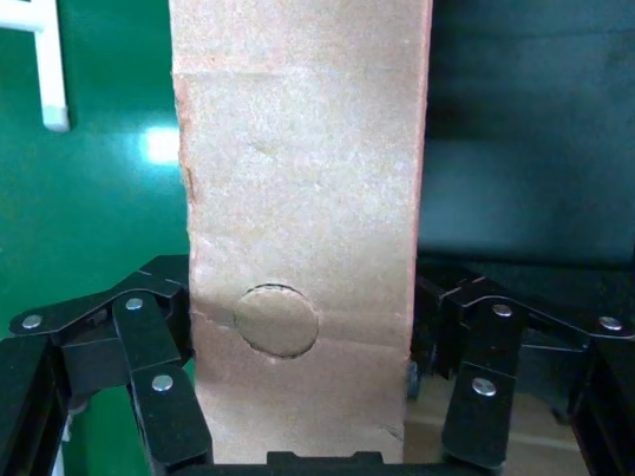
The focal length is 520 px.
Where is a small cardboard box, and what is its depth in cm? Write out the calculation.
Pixel: (301, 228)
Endpoints: (188, 197), (419, 197)
Apparent size = 419 - 188 = 231 px
Real size ~ 5.3 cm
Depth = focal length * real size / apparent size = 520 * 5.3 / 231 = 11.9 cm
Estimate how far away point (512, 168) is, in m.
0.388
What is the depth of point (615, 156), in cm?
35.9
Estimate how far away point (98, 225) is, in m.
1.571
